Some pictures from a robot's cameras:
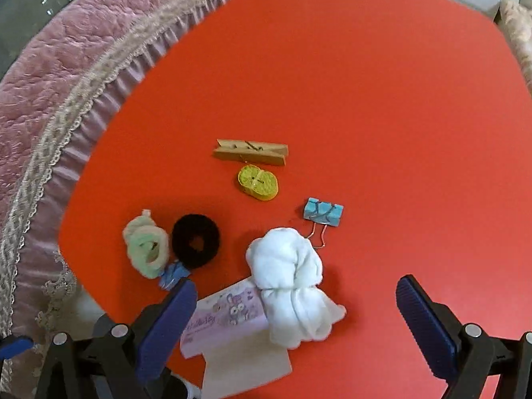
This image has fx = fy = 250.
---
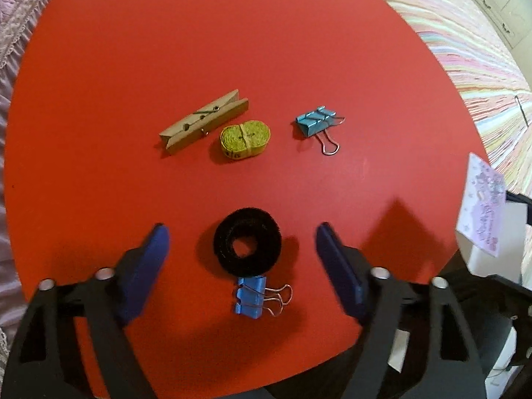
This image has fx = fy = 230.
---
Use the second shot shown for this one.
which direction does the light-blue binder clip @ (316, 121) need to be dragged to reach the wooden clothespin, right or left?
left

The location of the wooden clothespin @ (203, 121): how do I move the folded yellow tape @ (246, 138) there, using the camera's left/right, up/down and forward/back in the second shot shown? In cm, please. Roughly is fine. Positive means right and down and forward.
(-3, -1, 0)

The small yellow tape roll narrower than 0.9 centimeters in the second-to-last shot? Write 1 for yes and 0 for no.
0

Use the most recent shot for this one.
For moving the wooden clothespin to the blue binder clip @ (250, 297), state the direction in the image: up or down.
down

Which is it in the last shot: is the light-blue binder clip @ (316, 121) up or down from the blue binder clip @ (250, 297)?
up

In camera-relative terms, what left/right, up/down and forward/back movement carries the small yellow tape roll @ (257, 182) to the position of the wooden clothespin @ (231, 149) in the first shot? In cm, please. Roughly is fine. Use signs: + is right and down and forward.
(-2, -3, 1)

